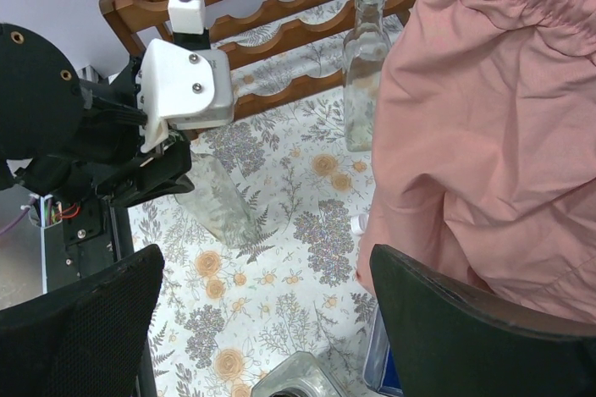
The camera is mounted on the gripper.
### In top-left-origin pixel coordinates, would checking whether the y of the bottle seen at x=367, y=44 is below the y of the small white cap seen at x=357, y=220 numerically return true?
yes

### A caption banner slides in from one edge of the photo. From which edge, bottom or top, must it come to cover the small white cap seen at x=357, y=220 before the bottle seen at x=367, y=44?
bottom

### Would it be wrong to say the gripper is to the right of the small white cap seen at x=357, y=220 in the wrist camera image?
yes

